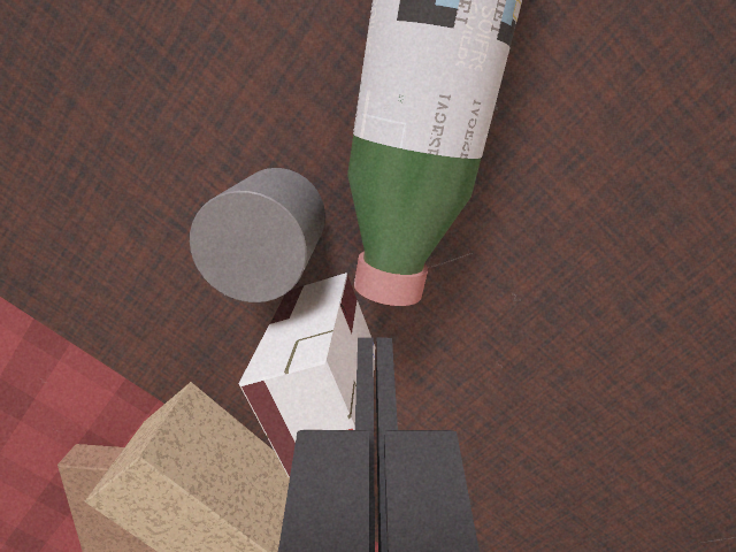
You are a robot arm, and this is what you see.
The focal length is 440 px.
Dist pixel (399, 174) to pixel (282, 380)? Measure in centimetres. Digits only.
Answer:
8.0
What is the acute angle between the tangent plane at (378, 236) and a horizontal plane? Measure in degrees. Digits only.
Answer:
36
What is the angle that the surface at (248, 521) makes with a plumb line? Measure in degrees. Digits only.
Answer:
0
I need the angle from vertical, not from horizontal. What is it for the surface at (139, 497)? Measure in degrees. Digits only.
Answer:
90
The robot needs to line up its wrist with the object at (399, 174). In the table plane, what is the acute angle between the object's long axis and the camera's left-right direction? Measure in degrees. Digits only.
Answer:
81
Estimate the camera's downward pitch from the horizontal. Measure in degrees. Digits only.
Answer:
67
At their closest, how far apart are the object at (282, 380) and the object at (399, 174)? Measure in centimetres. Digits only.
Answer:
0.7
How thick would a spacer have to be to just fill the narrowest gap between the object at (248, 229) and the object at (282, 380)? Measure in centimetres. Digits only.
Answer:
1.6
